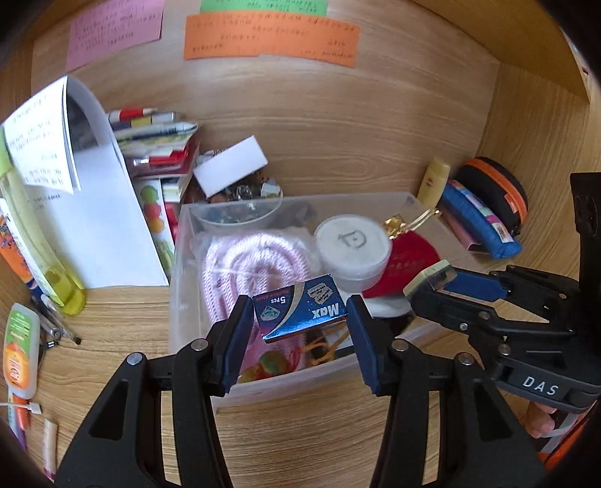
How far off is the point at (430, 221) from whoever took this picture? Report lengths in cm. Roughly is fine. approximately 23 cm
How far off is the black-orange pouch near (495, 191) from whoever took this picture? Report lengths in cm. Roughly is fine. approximately 27 cm
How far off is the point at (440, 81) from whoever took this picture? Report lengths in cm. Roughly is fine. approximately 25 cm
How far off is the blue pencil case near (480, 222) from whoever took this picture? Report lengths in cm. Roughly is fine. approximately 27 cm
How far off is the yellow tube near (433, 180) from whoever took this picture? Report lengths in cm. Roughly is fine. approximately 33 cm
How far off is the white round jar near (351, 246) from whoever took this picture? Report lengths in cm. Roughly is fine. approximately 18 cm
